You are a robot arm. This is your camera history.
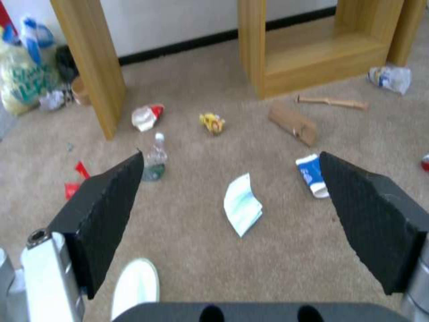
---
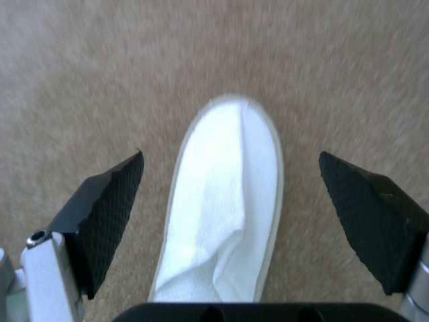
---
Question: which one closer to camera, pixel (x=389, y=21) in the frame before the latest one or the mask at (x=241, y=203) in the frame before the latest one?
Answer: The mask at (x=241, y=203) in the frame before the latest one

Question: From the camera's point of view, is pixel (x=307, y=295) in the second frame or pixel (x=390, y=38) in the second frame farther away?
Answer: Pixel (x=390, y=38) in the second frame

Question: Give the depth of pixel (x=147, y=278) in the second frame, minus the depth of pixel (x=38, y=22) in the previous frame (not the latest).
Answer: -35.3 inches

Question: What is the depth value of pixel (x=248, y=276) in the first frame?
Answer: 20.2 inches

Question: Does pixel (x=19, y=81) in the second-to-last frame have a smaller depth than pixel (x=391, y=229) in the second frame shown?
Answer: No

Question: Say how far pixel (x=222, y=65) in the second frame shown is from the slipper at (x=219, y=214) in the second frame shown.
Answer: 6.1 inches

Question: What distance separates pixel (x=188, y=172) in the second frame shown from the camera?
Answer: 7.9 inches

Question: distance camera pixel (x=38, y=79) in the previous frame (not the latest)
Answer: 45.7 inches

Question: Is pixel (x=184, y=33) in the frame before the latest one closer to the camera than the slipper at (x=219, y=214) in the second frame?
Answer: No

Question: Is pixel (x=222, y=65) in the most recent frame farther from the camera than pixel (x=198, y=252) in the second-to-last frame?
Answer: No

